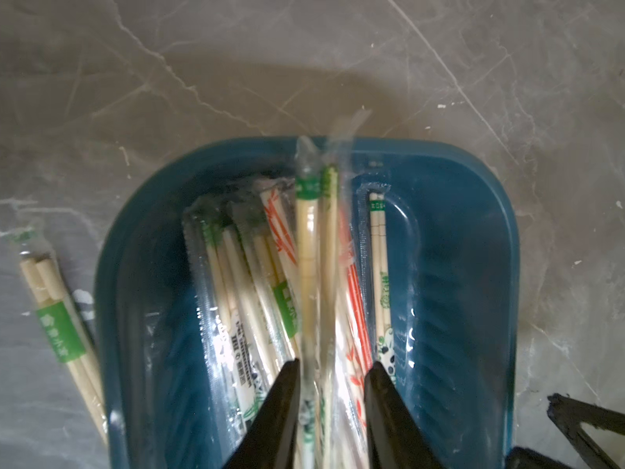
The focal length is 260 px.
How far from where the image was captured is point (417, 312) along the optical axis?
6.77 inches

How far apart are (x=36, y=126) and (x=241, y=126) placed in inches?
3.48

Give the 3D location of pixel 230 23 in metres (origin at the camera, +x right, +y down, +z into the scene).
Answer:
(-0.042, -0.102, 0.136)

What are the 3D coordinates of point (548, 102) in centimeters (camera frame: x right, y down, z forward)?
(18.2, -9.5, 18.8)

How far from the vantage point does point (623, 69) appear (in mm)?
202

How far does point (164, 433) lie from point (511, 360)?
154 millimetres

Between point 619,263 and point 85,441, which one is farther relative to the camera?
point 619,263

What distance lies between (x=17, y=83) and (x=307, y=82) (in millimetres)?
131

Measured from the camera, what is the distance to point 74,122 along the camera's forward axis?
127 mm

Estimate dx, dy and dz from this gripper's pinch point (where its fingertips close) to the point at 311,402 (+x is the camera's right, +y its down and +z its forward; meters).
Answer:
(-0.006, 0.018, 0.015)

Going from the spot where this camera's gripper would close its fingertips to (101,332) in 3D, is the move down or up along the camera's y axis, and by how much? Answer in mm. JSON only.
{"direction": "up", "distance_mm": 22}

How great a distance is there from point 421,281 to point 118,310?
155 mm

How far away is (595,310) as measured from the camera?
0.747 ft

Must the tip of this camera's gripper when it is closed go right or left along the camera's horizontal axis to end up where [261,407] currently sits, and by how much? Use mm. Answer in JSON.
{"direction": "left", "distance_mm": 19}

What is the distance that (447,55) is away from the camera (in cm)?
16.5

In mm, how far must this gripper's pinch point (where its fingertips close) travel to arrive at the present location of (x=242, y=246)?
66

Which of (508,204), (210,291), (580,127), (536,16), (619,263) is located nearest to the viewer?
(508,204)

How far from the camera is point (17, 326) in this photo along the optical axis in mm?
132

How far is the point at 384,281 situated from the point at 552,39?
0.706ft

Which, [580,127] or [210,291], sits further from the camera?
[580,127]

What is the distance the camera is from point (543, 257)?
205mm

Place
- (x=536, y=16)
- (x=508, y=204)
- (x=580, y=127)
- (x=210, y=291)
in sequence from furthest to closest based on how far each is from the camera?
(x=580, y=127) > (x=536, y=16) > (x=210, y=291) > (x=508, y=204)

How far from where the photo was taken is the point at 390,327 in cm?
15.5

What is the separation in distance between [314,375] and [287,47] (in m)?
0.156

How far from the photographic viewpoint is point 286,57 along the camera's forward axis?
0.144 m

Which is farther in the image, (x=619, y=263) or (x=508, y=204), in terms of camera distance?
(x=619, y=263)

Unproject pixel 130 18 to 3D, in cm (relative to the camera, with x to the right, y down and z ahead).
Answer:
(-8.6, -9.6, 12.7)
